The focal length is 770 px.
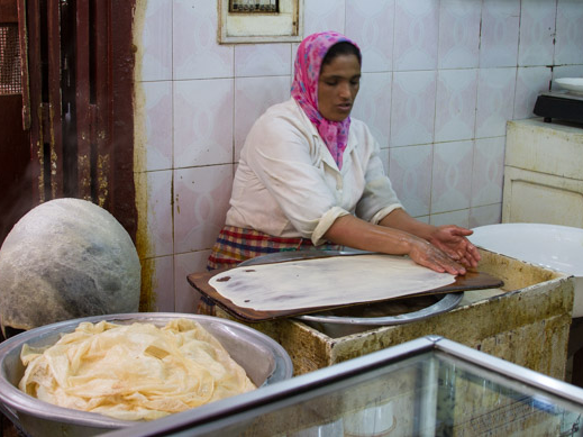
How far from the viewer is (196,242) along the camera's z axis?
3193 millimetres

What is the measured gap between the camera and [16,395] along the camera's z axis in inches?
62.0

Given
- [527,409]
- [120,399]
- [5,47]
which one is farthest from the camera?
[5,47]

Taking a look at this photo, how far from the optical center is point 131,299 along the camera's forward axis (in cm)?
236

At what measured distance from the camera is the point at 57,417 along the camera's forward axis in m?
1.50

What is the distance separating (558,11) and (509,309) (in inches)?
93.3

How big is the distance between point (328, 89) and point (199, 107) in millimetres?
524

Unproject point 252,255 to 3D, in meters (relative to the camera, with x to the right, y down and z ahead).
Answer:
(-0.15, 0.14, 2.99)

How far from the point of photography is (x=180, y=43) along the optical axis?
9.71 ft

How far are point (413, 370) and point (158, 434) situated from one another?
476mm

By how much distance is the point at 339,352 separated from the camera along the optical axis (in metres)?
2.03

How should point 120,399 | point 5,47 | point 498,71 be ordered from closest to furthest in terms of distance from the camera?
1. point 120,399
2. point 5,47
3. point 498,71

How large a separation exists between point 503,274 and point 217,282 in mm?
1100

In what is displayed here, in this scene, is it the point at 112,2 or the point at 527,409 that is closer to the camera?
the point at 527,409

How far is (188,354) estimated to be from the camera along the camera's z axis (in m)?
1.81

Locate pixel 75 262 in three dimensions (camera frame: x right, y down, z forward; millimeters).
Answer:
(-619, 126, 2212)

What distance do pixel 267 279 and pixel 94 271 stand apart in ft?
1.71

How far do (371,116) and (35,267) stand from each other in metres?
1.89

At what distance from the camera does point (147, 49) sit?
2.89 meters

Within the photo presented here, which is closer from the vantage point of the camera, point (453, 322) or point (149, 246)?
point (453, 322)

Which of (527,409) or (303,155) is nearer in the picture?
(527,409)

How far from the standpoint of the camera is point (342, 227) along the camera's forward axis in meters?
2.72

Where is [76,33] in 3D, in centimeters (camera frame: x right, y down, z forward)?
(-77, -67, 277)
